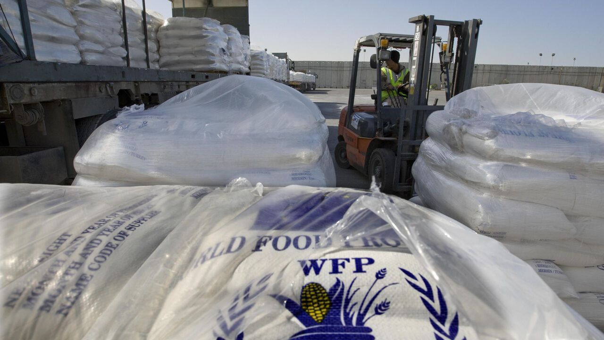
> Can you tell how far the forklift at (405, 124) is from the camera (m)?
4.937 metres
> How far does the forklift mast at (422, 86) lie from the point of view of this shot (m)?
4.827 metres
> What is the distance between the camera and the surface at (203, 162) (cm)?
258.1 centimetres
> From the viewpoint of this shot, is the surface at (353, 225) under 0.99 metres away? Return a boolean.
false
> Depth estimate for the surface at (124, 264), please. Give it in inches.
71.5 inches
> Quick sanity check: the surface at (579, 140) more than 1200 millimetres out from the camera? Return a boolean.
true
